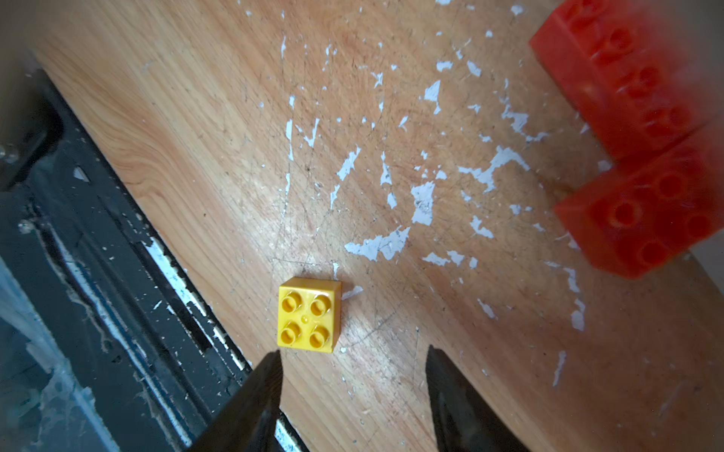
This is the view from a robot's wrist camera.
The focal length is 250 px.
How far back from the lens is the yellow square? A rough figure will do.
around 14cm
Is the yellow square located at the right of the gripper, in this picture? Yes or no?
no
